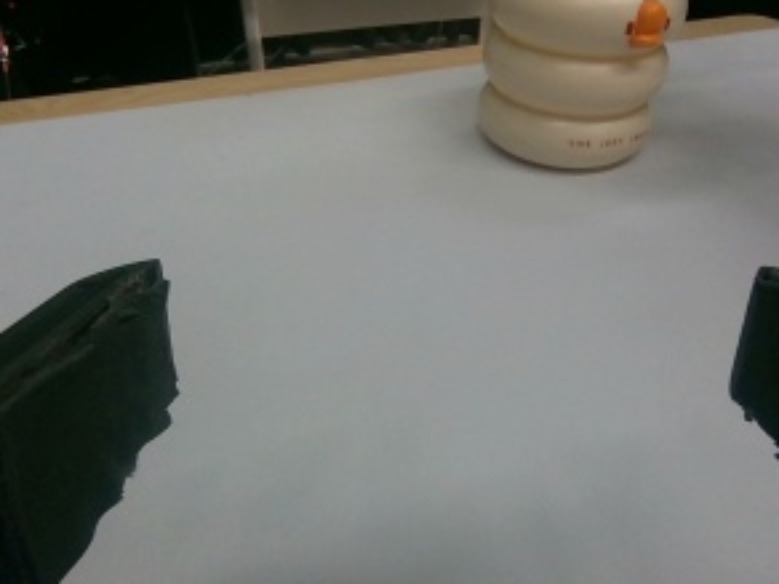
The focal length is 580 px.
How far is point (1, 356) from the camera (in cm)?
6.4
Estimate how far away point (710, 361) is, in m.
0.22
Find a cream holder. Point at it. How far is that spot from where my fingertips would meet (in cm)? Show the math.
Where the fingertips would meet: at (446, 302), depth ≈ 11.4 cm
Cream holder: at (574, 57), depth ≈ 29.3 cm
Forward = object depth − fingertip depth = 29.3 − 11.4 = 17.9 cm
Right of the fingertips ≈ 8.0 cm
Down from the fingertips ≈ -11.3 cm
Total distance = √(forward² + right² + down²) = √(17.9² + 8.0² + (-11.3)²) = 22.6 cm
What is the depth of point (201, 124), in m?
0.38
